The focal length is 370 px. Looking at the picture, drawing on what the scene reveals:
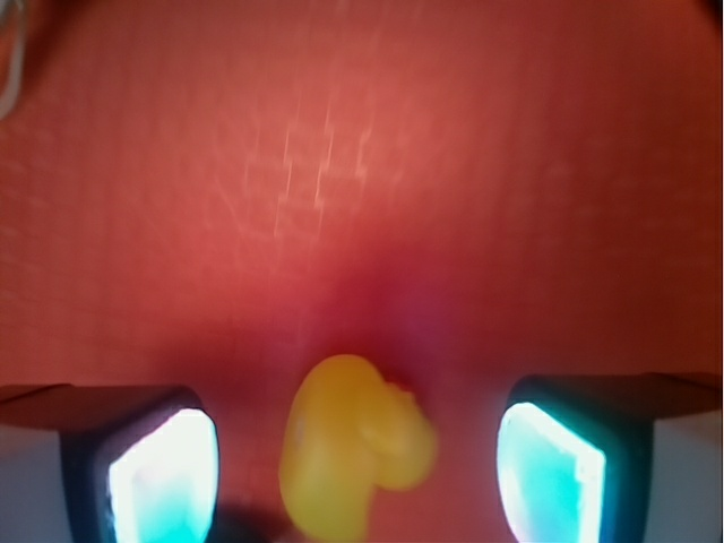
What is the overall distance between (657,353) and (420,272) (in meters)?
0.067

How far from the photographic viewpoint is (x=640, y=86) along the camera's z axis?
8.2 cm

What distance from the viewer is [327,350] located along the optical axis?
9.4 centimetres

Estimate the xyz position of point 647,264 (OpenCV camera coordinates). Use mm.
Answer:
(76, -3, 88)

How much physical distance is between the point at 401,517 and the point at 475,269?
71 millimetres

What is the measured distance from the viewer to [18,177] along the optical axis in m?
0.091

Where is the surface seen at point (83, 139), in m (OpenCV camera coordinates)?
(-0.066, -0.035, 0.089)

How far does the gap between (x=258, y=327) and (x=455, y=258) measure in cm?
5.2

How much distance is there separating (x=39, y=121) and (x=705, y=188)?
171 millimetres

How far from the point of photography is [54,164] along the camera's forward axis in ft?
0.296

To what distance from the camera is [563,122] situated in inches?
3.31

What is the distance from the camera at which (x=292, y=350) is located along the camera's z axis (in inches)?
3.72

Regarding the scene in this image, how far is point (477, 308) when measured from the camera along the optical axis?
0.092 metres

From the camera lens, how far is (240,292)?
0.307ft
